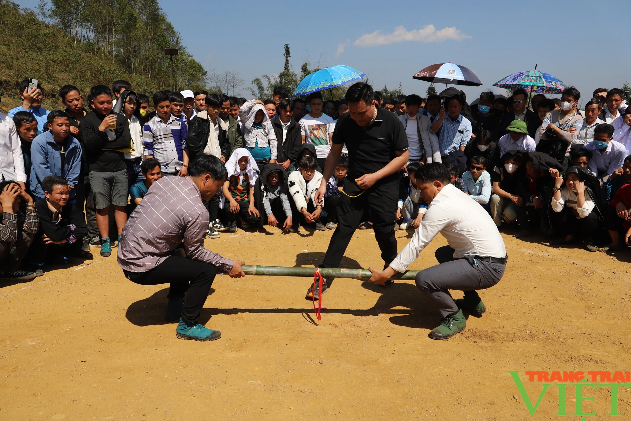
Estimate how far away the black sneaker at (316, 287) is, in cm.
460.5
